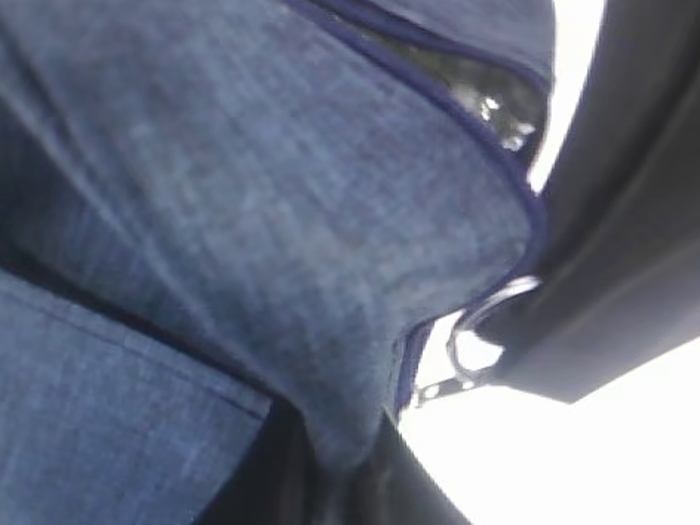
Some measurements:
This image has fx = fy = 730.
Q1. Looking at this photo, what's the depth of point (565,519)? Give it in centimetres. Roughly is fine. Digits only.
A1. 27

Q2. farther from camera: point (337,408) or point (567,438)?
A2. point (567,438)

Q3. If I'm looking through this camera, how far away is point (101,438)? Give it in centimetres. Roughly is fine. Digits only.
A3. 11

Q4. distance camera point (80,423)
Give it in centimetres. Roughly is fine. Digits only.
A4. 11

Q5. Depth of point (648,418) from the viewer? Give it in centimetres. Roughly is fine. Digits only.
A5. 28

